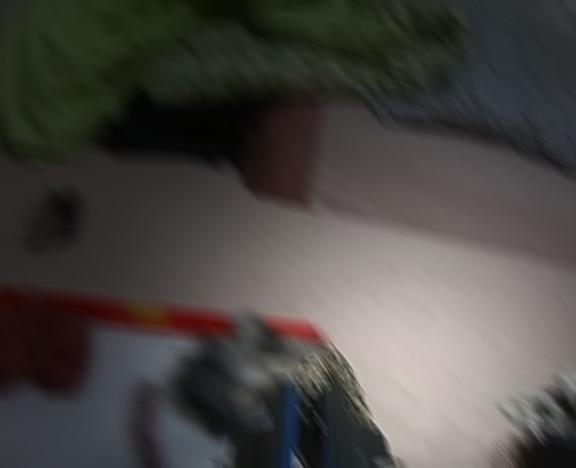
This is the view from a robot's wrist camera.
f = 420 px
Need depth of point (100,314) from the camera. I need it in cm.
Approximately 29.1 cm.

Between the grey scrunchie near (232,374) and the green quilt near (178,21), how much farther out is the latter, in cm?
Approximately 40.4 cm.

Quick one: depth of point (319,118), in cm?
Approximately 66.7 cm.

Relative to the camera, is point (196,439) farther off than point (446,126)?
No.

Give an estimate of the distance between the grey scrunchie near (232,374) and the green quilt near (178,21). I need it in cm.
Approximately 61.6 cm.

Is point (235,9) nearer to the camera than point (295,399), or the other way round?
Point (295,399).

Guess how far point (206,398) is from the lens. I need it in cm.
Approximately 22.0 cm.

